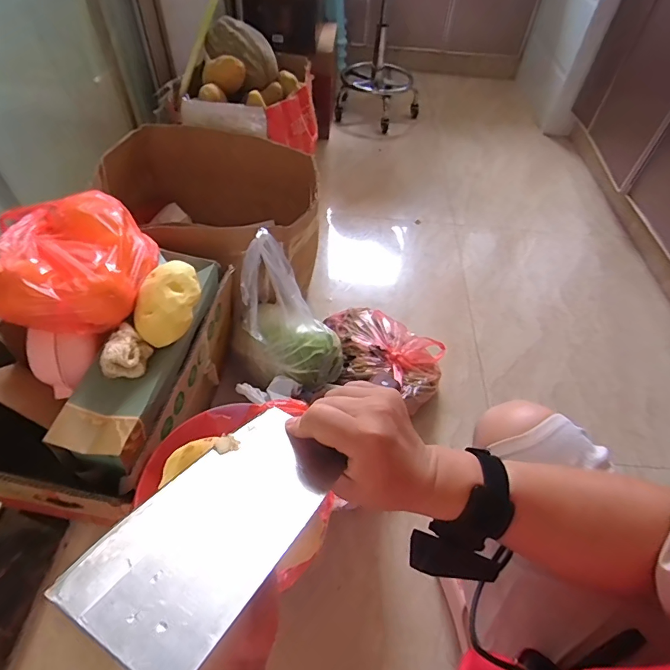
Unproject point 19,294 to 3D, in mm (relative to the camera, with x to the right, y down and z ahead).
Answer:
(-381, -49, 514)

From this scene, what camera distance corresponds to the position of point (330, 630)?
68.3cm

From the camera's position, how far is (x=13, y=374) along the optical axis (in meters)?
0.587

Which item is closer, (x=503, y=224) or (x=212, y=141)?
(x=212, y=141)

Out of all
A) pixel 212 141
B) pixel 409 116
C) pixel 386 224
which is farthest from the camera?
pixel 409 116

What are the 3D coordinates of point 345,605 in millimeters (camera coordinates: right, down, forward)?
(18, 453, 706)

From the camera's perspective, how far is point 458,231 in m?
1.395

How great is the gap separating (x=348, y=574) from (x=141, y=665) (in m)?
0.625

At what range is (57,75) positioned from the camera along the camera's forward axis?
1.575m

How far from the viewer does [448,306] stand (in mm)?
1169

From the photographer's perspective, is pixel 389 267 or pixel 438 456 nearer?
pixel 438 456

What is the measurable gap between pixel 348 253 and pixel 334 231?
15.3cm

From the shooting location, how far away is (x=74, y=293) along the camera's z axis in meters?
0.529

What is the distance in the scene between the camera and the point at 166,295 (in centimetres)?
58.2

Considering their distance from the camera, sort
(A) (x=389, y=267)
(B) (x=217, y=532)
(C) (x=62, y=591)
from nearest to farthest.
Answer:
1. (C) (x=62, y=591)
2. (B) (x=217, y=532)
3. (A) (x=389, y=267)

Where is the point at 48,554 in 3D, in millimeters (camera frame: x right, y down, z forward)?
(-482, 369, 714)

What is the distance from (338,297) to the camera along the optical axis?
1.177 metres

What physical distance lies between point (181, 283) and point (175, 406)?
18.8cm

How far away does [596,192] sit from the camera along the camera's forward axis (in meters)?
1.603

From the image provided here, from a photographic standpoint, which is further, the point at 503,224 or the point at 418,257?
the point at 503,224

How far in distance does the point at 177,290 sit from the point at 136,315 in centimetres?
6.4

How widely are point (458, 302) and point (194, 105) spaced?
2.783ft

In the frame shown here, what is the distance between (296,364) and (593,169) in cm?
162.8
